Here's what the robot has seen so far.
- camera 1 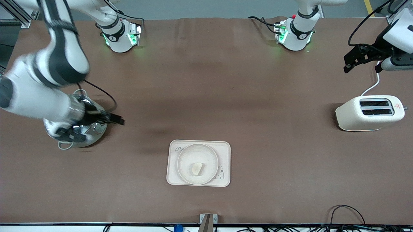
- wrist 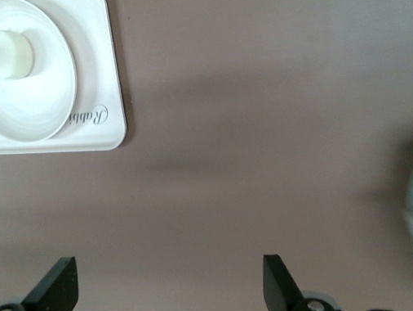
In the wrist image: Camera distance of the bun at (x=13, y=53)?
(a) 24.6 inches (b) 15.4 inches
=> (b) 15.4 inches
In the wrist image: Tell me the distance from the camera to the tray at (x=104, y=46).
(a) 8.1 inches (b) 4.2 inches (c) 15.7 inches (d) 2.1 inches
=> (c) 15.7 inches
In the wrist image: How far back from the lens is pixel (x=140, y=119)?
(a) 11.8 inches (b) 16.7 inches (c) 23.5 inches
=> (b) 16.7 inches
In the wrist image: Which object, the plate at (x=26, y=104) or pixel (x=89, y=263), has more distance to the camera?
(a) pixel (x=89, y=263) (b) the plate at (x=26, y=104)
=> (a) pixel (x=89, y=263)
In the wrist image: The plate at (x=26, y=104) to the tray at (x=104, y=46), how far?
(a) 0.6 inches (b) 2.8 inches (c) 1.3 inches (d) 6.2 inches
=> (d) 6.2 inches
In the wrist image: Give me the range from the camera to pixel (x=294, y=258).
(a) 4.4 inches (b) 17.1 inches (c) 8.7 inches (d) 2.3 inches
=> (b) 17.1 inches
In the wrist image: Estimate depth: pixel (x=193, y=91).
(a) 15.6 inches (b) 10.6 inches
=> (a) 15.6 inches
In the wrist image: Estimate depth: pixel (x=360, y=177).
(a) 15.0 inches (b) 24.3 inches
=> (a) 15.0 inches
